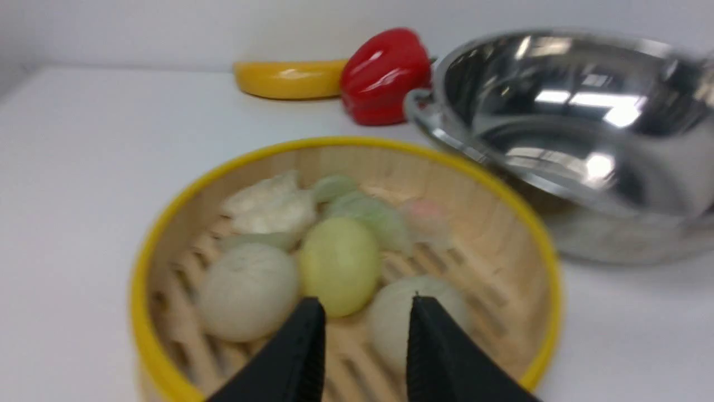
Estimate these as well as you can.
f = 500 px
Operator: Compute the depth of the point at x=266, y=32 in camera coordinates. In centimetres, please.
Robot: That's 53.9cm.
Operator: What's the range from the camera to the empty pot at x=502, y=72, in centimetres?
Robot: Somewhere near 49.3cm.
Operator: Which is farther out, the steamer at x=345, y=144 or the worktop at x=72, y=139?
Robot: The worktop, by depth.
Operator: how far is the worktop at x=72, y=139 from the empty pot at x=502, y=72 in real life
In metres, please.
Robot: ~0.398m
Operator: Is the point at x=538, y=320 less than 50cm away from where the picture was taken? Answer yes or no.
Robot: yes
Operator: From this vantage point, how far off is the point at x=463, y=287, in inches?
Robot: Around 12.5in.
